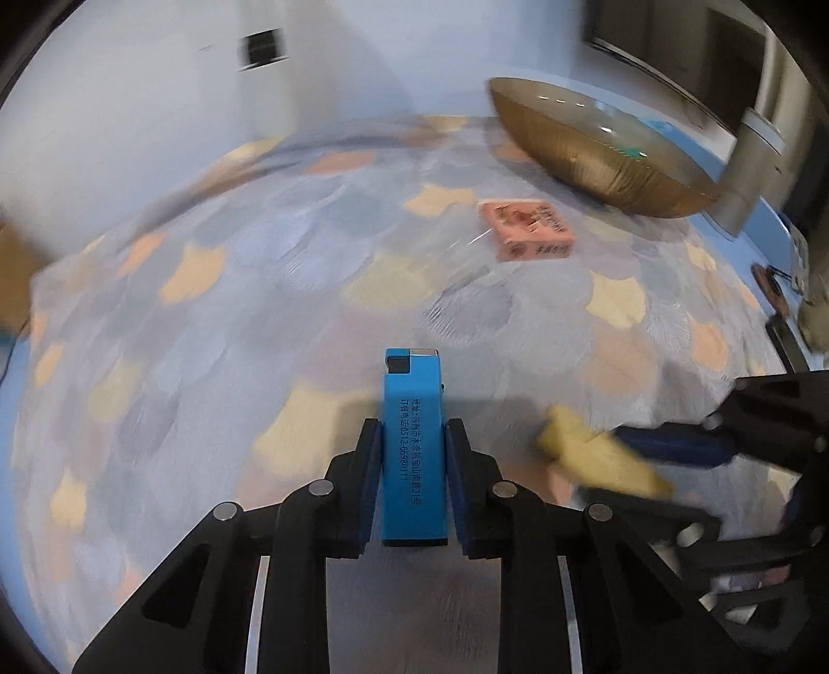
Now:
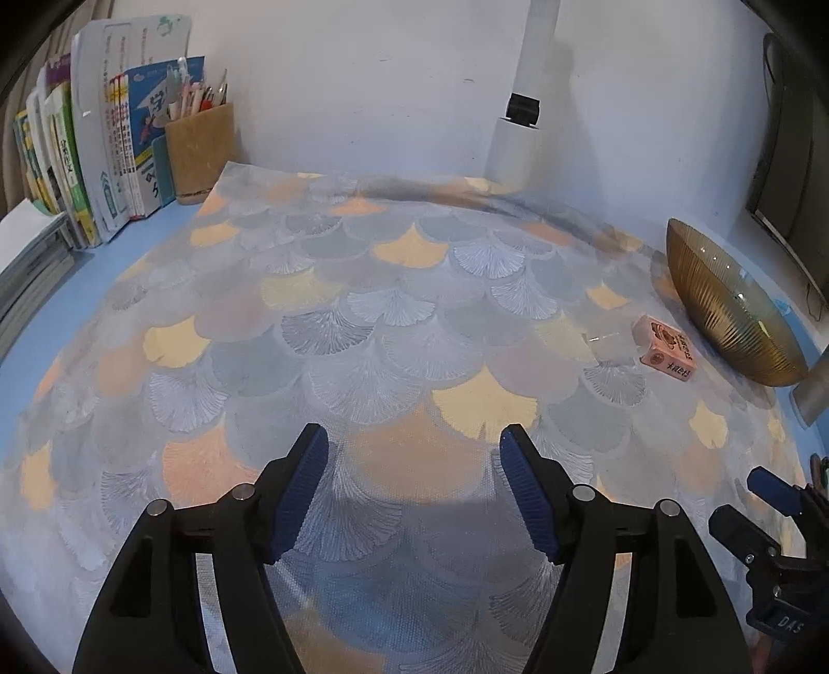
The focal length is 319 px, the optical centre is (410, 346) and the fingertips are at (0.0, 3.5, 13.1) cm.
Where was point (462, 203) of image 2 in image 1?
[234, 183]
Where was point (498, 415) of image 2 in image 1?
[328, 435]
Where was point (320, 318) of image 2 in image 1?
[139, 413]
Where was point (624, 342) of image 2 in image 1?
[469, 248]
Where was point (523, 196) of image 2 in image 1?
[297, 137]
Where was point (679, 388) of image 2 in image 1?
[561, 271]
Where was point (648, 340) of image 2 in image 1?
[498, 233]
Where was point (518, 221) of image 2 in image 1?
[300, 167]
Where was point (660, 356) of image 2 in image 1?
[520, 246]
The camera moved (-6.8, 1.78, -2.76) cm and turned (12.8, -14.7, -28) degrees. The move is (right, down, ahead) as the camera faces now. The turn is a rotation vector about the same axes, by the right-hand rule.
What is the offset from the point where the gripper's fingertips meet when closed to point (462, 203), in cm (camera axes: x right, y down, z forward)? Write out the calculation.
Match in image 1: (234, 183)
Lens distortion: too large to triangulate
Depth ≈ 27.9 cm
Right of the camera ≈ 4.9 cm
Down from the camera ≈ -13.5 cm
Offset = (right, down, depth) - fingertips = (4.9, -13.5, 27.9) - (0.0, 3.5, 13.1) = (4.9, -17.0, 14.8) cm
If I closed now, would that point be between the fingertips? no
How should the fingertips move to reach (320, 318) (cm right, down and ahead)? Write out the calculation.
Match in image 1: (139, 413)
Lens distortion: too large to triangulate
Depth ≈ 18.4 cm
Right of the camera = (x - centre x) × depth / focal length = (320 - 410) × 18.4 / 319 = -5.2 cm
Down from the camera = (y - centre y) × depth / focal length = (318 - 346) × 18.4 / 319 = -1.6 cm
Offset = (right, down, depth) - fingertips = (-5.2, -1.6, 18.4) - (0.0, 3.5, 13.1) = (-5.2, -5.1, 5.3) cm
If I closed now, would that point be between the fingertips? no
